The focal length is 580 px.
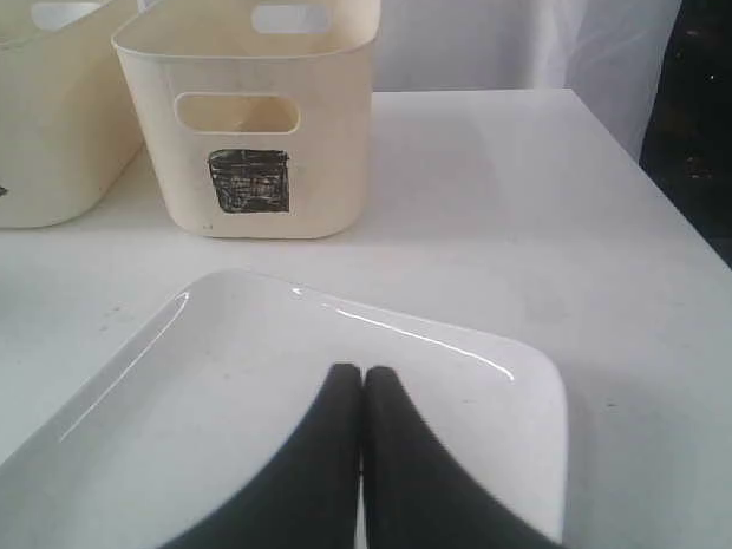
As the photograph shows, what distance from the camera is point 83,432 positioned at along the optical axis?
12.52 inches

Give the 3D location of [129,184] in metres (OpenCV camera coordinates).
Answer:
(-0.229, -0.087, 0.563)

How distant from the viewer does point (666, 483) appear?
286mm

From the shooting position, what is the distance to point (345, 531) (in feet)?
0.217

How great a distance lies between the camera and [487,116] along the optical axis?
0.683 m

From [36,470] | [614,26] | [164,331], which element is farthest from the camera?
[614,26]

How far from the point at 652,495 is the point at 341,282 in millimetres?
230

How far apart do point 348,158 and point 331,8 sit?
8.81 inches

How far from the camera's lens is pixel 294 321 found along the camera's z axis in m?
0.388

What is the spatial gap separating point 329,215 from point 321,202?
1.6 cm

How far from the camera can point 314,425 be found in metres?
0.090

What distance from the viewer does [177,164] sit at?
42.2 centimetres

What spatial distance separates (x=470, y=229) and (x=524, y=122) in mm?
250

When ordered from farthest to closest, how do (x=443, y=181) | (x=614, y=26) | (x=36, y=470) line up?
(x=614, y=26)
(x=443, y=181)
(x=36, y=470)

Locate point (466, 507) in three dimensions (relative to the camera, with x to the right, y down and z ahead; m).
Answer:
(0.012, 0.027, 0.069)

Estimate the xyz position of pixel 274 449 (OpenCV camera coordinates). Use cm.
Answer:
(-4.7, 9.0, 30.6)

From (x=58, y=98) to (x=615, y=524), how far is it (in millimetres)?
453

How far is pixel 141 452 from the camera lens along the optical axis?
12.09 inches

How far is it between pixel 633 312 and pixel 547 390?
0.106 meters

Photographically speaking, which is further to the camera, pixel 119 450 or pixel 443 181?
pixel 443 181

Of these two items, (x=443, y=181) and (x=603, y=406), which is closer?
(x=603, y=406)

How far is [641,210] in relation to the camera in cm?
49.4

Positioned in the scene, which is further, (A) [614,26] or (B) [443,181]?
(A) [614,26]
